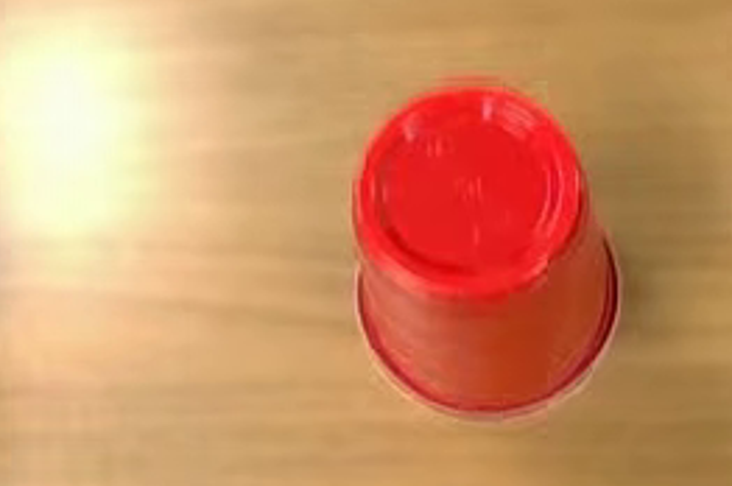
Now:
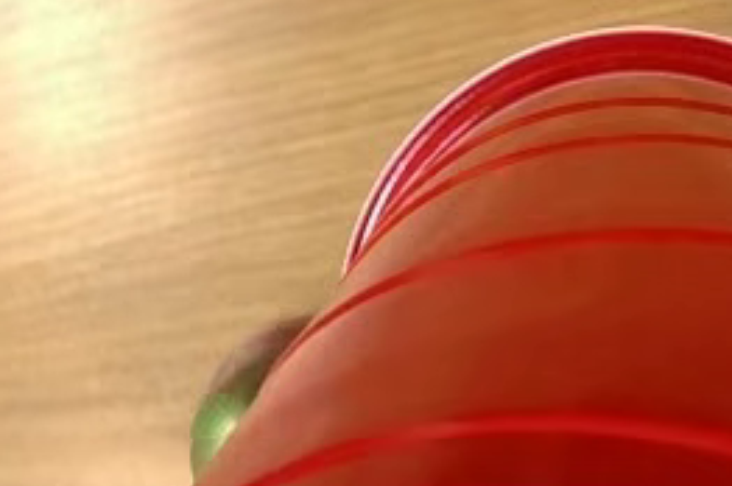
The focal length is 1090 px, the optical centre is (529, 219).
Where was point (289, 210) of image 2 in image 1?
hidden
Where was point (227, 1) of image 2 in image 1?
out of view
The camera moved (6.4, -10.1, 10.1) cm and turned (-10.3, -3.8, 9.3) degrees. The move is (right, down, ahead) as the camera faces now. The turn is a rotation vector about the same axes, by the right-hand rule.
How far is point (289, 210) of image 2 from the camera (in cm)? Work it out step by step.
In image 1: hidden, so can't triangulate
Depth ≈ 30.4 cm
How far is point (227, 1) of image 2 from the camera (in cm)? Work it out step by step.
In image 1: out of view, so can't triangulate
Depth ≈ 31.4 cm
